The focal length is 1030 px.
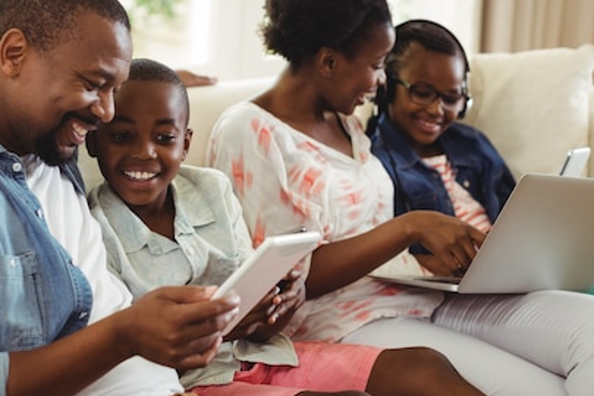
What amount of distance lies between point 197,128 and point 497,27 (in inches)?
62.0

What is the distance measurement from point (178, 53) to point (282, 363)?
59.8 inches

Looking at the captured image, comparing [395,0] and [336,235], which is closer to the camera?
[336,235]

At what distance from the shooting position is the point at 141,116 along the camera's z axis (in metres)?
1.74

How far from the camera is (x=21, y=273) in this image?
136 cm

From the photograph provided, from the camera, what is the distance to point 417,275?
216cm

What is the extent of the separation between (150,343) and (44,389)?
0.14 m

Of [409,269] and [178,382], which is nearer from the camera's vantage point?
[178,382]

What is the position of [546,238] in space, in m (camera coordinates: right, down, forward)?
(0.46, 0.07, 1.92)

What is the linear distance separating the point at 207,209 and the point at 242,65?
4.34 feet

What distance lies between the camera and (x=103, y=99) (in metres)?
1.49

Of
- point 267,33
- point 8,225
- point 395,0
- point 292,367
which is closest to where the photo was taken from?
point 8,225

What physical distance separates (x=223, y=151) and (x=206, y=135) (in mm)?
173

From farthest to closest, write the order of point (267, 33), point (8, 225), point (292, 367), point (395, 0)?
1. point (395, 0)
2. point (267, 33)
3. point (292, 367)
4. point (8, 225)

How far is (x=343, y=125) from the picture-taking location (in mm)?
2261

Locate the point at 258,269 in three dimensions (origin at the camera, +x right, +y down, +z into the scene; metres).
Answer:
(-0.05, 0.09, 1.33)

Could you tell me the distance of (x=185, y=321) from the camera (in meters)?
1.29

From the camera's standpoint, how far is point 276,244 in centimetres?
129

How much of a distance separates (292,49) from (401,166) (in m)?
0.38

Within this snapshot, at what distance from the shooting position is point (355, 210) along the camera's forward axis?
6.96 feet

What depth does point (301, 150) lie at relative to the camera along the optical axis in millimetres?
2073

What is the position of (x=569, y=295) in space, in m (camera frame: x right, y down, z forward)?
(0.53, 0.19, 2.02)

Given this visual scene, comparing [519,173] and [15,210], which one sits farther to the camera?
[519,173]
